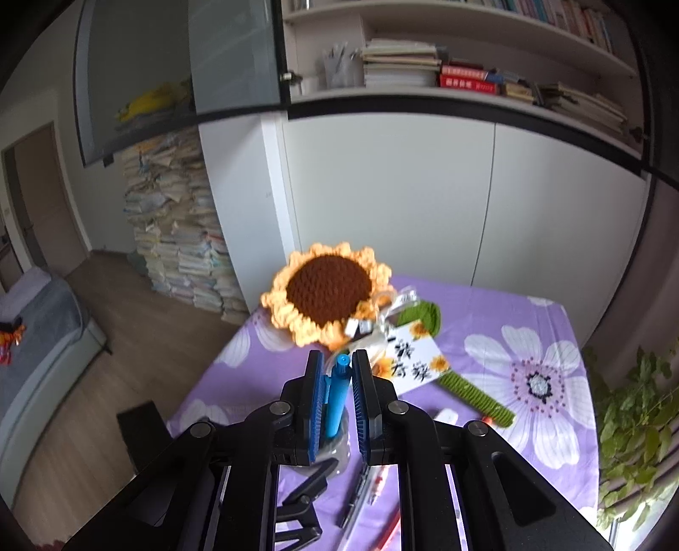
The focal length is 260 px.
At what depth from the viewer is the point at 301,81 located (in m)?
0.55

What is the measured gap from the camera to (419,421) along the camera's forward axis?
0.07 meters

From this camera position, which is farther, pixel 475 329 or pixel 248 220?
pixel 248 220

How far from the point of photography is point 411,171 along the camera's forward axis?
1.820 feet

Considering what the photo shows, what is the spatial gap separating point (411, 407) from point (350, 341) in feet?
0.91

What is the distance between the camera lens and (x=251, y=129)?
0.54 meters

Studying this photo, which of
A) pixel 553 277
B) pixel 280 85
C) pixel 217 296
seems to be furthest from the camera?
pixel 217 296

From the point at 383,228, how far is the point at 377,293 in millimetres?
338

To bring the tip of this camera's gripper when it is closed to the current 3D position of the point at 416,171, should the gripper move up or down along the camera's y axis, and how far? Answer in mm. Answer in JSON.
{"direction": "up", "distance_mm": 314}

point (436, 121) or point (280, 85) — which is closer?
point (436, 121)

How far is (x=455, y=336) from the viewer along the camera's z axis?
0.37 m

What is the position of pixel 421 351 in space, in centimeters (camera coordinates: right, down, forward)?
(10.8, 8.0, 31.8)

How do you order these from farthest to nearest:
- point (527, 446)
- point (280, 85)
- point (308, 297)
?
point (280, 85) > point (308, 297) > point (527, 446)

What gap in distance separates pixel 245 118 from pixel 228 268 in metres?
0.65

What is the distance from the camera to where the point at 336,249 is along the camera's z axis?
0.47 meters

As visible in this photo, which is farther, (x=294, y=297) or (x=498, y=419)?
(x=294, y=297)

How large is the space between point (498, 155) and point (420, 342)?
1.535 feet

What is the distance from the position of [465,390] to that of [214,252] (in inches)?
40.57

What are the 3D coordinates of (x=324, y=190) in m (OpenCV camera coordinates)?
(-0.036, -0.264, 0.660)

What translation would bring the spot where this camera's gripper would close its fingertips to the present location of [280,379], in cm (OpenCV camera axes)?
(-7.9, 8.6, 20.9)

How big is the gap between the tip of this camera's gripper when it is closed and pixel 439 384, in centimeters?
24.0

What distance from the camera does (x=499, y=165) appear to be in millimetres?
465

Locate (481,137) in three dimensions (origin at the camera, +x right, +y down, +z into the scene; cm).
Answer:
(31.9, -33.8, 44.4)

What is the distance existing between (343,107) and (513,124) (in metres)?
0.41

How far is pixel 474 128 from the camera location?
43.8 centimetres

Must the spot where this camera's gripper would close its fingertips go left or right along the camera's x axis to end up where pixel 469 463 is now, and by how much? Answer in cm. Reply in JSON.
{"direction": "right", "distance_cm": 3.5}

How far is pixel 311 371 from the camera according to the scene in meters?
0.10
